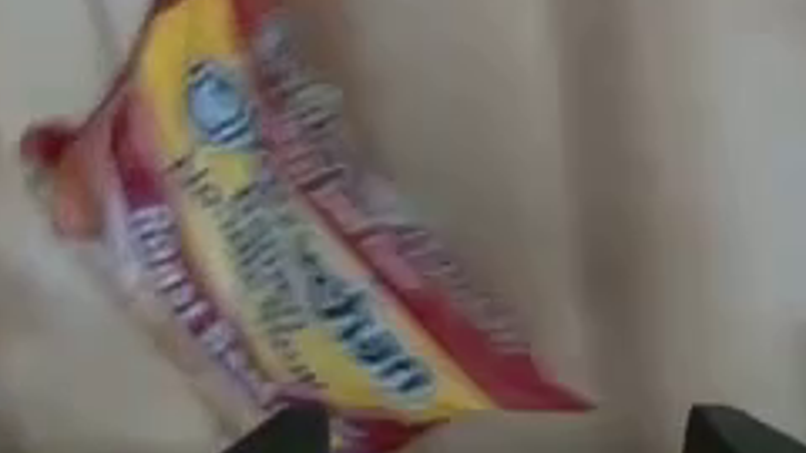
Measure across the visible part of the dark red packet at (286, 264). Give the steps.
True span ≈ 11.9 cm
Edge pixels: (135, 40), (406, 440)
Span in pixels = √((406 - 135)² + (440 - 40)²) = 483 px
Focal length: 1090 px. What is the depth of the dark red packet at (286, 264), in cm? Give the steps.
Depth = focal length · true span / span in pixels = 1090 · 11.9 / 483 = 26.9 cm
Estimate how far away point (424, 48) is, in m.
0.282
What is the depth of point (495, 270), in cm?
30.0
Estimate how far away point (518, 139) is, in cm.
28.3
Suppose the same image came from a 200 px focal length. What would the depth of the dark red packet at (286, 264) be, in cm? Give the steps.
Depth = focal length · true span / span in pixels = 200 · 11.9 / 483 = 4.9 cm
